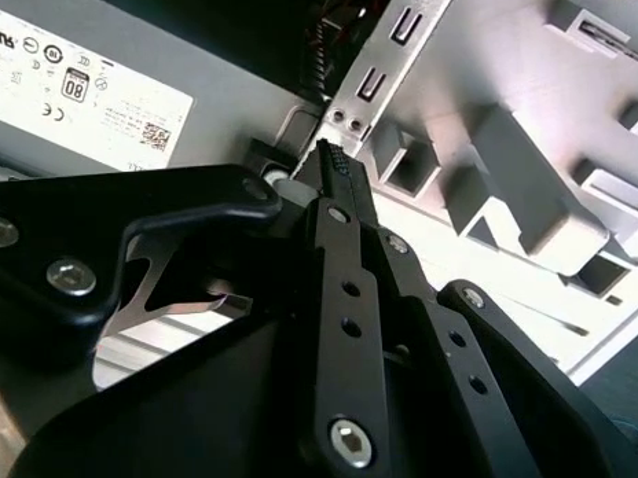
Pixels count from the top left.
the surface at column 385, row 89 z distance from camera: 184 millimeters
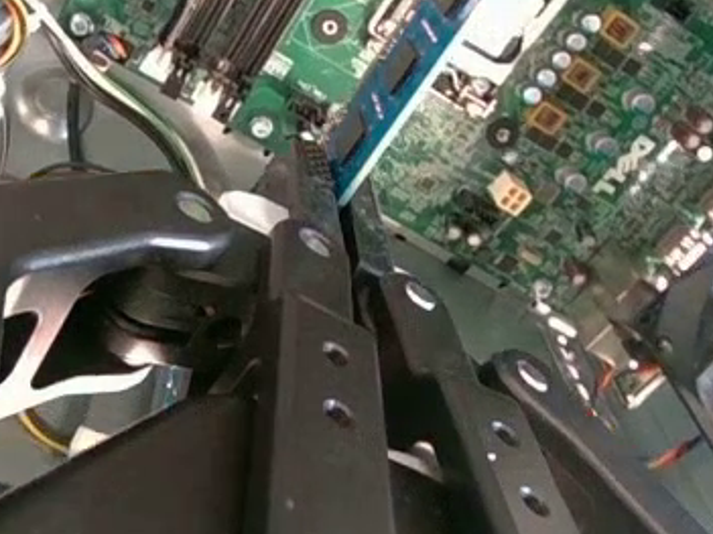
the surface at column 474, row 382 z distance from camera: 111 millimeters
